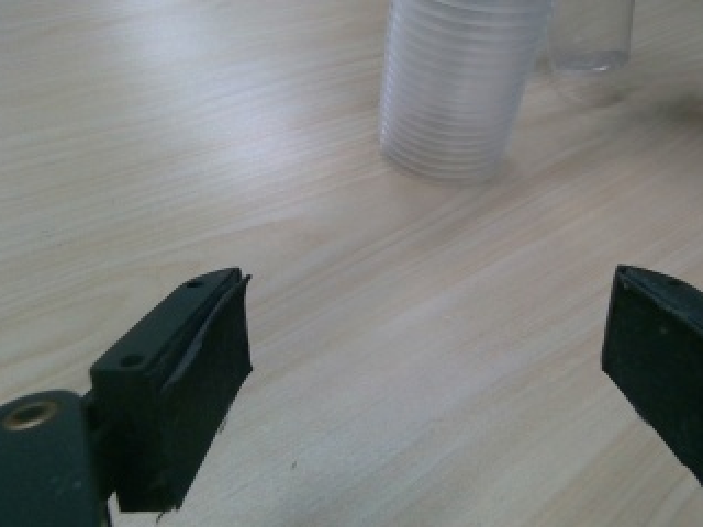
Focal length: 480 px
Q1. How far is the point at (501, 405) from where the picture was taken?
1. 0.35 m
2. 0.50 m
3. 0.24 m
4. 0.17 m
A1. 4

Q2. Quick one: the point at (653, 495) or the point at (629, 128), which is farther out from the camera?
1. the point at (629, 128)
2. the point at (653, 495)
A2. 1

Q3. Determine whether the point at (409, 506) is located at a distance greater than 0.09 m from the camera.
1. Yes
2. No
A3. 1

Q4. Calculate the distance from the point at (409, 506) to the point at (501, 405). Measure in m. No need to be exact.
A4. 0.05 m

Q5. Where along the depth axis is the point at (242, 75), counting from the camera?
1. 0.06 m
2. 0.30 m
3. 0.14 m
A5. 2

